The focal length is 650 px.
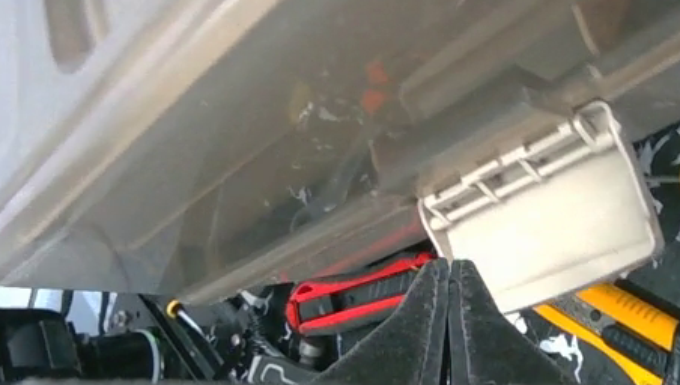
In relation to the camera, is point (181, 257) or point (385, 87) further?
point (181, 257)

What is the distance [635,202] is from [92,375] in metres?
0.489

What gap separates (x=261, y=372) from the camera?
47.3 centimetres

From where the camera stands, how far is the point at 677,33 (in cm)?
18.5

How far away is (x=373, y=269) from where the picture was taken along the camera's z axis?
0.401 m

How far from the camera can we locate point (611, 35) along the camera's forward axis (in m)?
0.188

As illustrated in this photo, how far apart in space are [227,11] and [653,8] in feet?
0.392

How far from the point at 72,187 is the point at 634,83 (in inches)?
7.50

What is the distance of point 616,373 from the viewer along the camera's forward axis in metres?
0.291

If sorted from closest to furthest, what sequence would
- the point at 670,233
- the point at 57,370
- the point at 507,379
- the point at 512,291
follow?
the point at 507,379
the point at 512,291
the point at 670,233
the point at 57,370

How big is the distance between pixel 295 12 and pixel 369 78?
0.036 metres

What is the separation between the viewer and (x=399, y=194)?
254 mm

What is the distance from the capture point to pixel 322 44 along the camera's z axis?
178 mm

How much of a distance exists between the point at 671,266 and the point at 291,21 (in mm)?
206

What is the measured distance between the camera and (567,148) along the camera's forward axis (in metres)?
0.211

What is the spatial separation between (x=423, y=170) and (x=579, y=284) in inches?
2.71

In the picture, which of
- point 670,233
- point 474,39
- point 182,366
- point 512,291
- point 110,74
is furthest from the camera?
point 182,366

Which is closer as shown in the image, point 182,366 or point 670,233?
point 670,233

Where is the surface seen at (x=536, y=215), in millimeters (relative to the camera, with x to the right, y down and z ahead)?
(70, 8, 224)

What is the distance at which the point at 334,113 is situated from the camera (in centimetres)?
21.0

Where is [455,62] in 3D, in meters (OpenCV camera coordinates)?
(0.034, -0.039, 0.191)

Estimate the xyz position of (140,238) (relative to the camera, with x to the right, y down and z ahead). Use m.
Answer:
(-0.078, 0.018, 0.278)

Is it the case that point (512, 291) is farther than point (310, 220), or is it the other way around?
point (310, 220)
